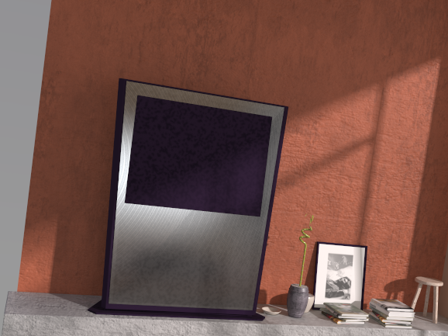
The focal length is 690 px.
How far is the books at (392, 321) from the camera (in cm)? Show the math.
Endpoints: (369, 314), (411, 324)
Actual size ≈ 35.4 cm
Size in pixels = √((411 − 369)² + (324 − 314)²) = 43 px
Depth = focal length × actual size / size in pixels = 690 × 35.4 / 43 = 568.0 cm
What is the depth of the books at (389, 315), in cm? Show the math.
Endpoints: (371, 310), (414, 314)
Actual size ≈ 35.7 cm
Size in pixels = √((414 − 371)² + (314 − 310)²) = 43 px
Depth = focal length × actual size / size in pixels = 690 × 35.7 / 43 = 572.9 cm
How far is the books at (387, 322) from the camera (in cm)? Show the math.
Endpoints: (368, 316), (412, 327)
Actual size ≈ 36.1 cm
Size in pixels = √((412 − 368)² + (327 − 316)²) = 45 px
Depth = focal length × actual size / size in pixels = 690 × 36.1 / 45 = 553.5 cm
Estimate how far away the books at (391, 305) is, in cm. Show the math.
Endpoints: (370, 305), (412, 308)
Actual size ≈ 34.3 cm
Size in pixels = √((412 − 370)² + (308 − 305)²) = 42 px
Depth = focal length × actual size / size in pixels = 690 × 34.3 / 42 = 563.5 cm
